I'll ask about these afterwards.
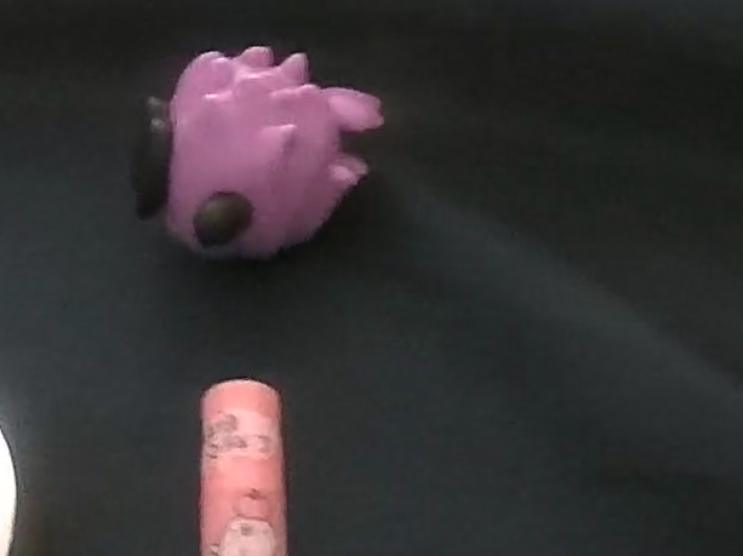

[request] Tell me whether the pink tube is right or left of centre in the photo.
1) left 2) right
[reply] 1) left
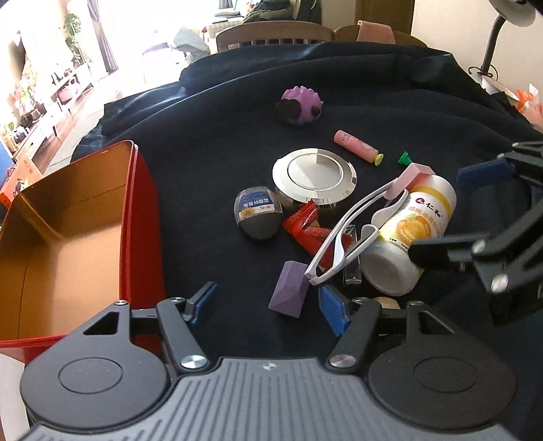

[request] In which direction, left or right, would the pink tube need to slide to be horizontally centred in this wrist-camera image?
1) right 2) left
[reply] 2) left
